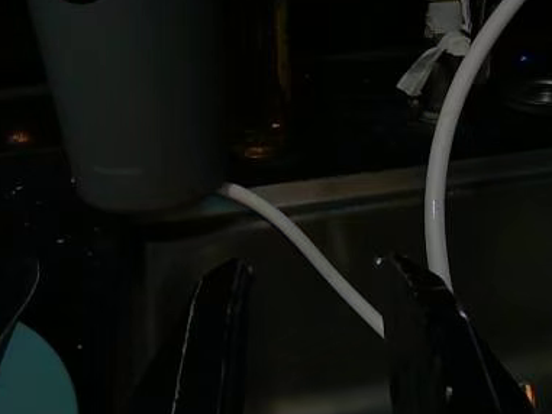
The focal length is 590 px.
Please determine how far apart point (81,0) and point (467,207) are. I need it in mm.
291
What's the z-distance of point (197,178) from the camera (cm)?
36.9
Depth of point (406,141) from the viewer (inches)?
17.7
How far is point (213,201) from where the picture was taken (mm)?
399
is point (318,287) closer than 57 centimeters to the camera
Yes.
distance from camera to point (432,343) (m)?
0.079
